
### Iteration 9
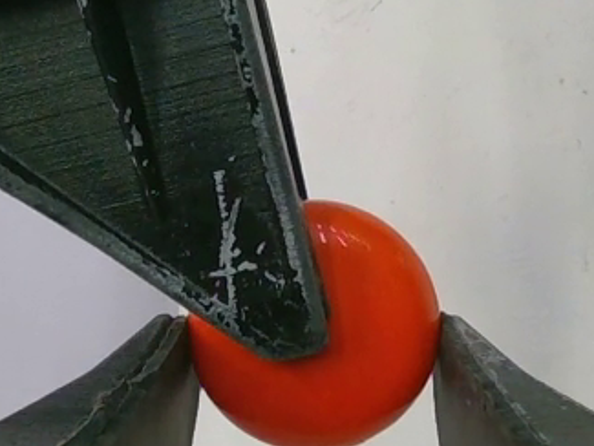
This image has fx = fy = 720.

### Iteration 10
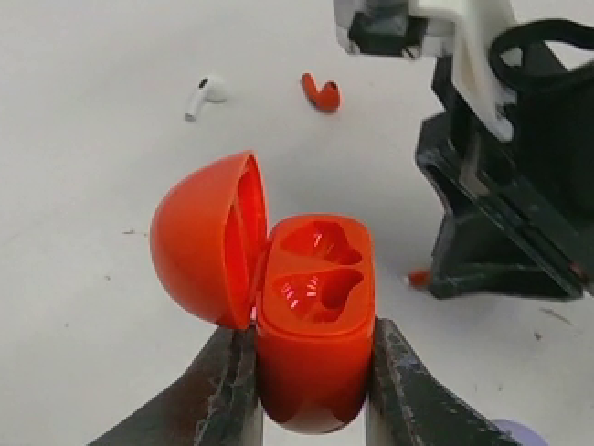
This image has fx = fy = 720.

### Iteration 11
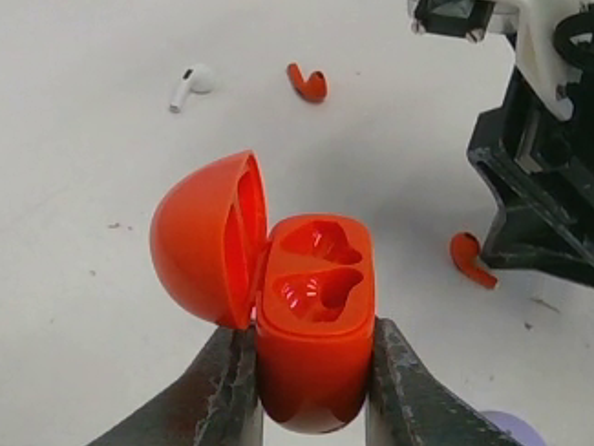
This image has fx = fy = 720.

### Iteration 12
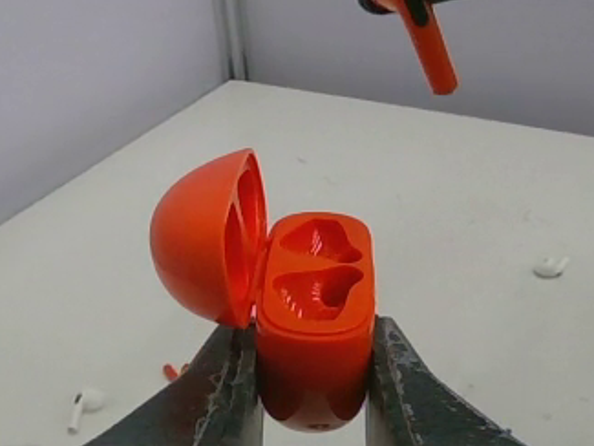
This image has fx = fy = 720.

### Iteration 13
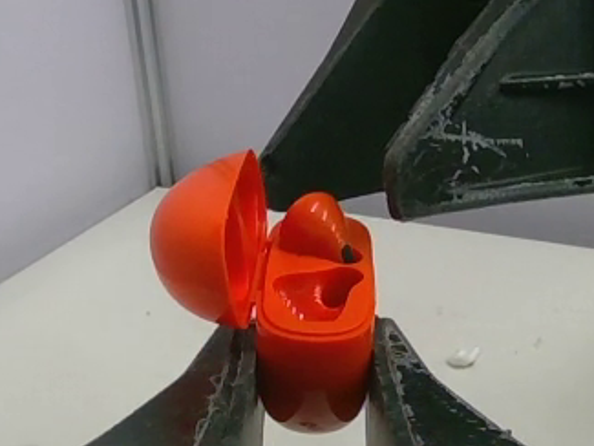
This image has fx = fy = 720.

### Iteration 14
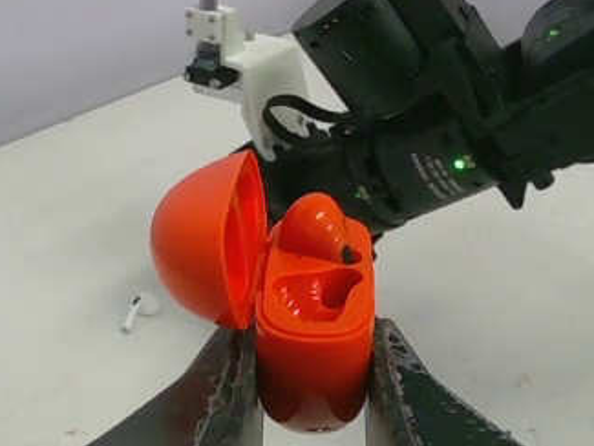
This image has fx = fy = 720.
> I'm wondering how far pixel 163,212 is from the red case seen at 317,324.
0.033 meters
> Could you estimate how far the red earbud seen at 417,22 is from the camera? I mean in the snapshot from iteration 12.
0.139 meters
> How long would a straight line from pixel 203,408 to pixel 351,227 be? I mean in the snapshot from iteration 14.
0.062 meters
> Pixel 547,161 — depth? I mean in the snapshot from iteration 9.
0.365 meters
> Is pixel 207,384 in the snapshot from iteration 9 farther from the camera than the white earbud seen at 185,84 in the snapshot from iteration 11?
nope
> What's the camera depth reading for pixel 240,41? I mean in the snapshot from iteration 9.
0.113 meters
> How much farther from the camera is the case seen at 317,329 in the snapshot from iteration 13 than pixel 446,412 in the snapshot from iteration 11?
0.023 meters
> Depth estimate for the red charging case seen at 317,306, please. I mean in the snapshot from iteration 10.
0.127 meters
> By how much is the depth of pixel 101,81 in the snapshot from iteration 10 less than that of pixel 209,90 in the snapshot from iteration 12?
0.538 meters
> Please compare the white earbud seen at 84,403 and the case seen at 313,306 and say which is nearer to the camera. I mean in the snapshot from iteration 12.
the case
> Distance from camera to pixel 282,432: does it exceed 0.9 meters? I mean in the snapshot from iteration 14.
nope
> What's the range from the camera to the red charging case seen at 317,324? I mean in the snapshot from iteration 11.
0.119 meters
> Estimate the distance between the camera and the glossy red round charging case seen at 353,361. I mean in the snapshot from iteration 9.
0.133 meters
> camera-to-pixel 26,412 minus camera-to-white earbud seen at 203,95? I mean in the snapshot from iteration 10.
-0.101 meters
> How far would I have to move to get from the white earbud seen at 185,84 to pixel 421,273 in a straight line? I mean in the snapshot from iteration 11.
0.166 meters
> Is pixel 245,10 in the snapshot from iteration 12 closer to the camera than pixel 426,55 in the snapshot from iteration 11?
nope
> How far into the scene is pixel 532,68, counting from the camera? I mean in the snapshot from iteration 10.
0.258 meters
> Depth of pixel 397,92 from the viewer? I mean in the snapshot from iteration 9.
0.474 meters
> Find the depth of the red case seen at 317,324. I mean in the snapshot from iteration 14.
0.118 meters
